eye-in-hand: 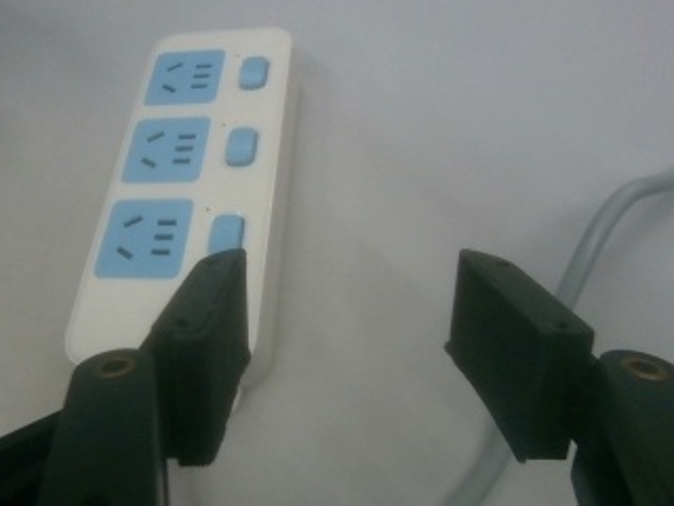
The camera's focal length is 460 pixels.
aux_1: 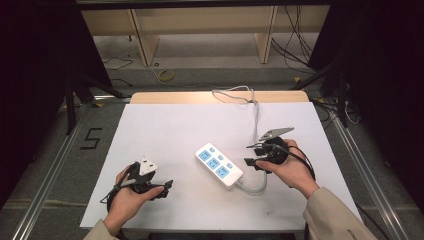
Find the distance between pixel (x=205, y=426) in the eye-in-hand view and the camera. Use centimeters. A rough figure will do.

Estimated at 7 cm.

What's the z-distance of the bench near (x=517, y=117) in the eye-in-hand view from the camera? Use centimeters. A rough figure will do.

It's roughly 22 cm from the lens.

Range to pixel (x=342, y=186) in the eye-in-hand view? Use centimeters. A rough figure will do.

Pixel (x=342, y=186) in the eye-in-hand view sits about 21 cm away.

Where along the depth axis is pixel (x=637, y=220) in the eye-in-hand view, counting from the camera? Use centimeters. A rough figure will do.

Looks like 19 cm.

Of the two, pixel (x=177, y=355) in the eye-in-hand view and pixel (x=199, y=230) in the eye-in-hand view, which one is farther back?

It's pixel (x=199, y=230) in the eye-in-hand view.

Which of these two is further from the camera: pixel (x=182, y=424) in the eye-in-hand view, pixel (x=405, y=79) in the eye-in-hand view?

Pixel (x=405, y=79) in the eye-in-hand view, it's more distant.

